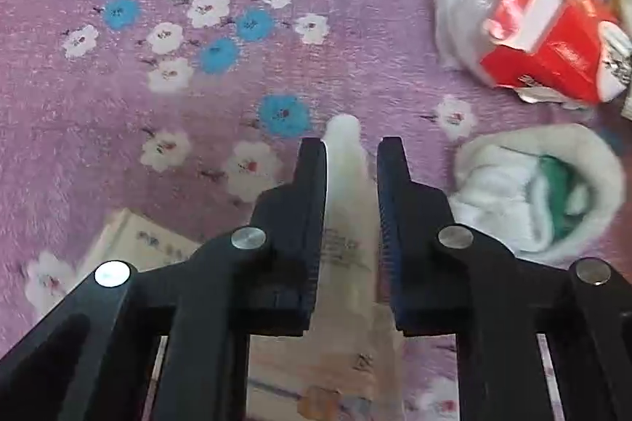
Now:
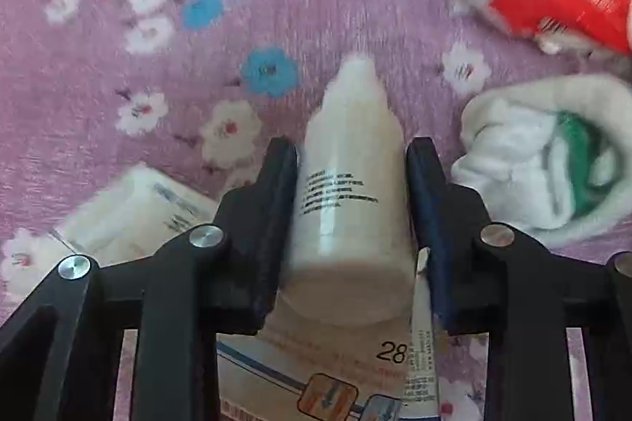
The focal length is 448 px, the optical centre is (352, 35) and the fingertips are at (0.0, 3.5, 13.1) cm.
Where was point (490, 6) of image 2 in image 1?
[479, 64]
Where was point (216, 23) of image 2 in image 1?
[233, 68]
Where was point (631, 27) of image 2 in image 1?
[600, 80]
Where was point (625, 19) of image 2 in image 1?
[596, 73]
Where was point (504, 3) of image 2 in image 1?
[491, 63]
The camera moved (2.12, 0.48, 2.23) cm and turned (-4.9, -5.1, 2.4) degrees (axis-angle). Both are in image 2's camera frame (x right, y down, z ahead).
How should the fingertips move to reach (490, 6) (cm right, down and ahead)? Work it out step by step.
Match in image 1: (479, 64)
Lens distortion: small
Corrected for the turn = (479, 64) rotated by (4.9, 5.1, -2.4) degrees = (523, 20)
Disparity in x = 523 - 490 = 33 px
Pixels from centre = 523 - 352 = 171 px
Depth = (focal length * move right - pixels from centre * move ahead) / disparity = (448 * 2.12 - 171 * 2.23) / 33 = (949.76 - 381.33) / 33 = 568.43 / 33 = 17.2 cm
Right of the camera: about 5.5 cm
Down from the camera: about -1.1 cm
Offset = (right, down, depth) - fingertips = (5.5, -1.1, 17.2) - (0.0, 3.5, 13.1) = (5.5, -4.6, 4.1) cm
Between the fingers? no
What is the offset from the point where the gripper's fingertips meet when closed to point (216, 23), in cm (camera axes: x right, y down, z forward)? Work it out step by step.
Match in image 1: (233, 68)
Lens distortion: small
Corrected for the turn = (233, 68) rotated by (4.9, 5.1, -2.4) degrees = (276, 33)
Disparity in x = 276 - 216 = 60 px
Pixels from centre = 276 - 352 = -76 px
Depth = (focal length * move right - pixels from centre * move ahead) / disparity = (448 * 2.12 - (-76) * 2.23) / 60 = (949.76 - (-169.48)) / 60 = 1119.24 / 60 = 18.7 cm
Right of the camera = (x - centre x) * depth / focal length = (216 - 352) * 18.7 / 448 = -5.7 cm
Down from the camera = (y - centre y) * depth / focal length = (23 - 35) * 18.7 / 448 = -0.5 cm
Offset = (right, down, depth) - fingertips = (-5.7, -0.5, 18.7) - (0.0, 3.5, 13.1) = (-5.7, -4.0, 5.6) cm
Between the fingers? no
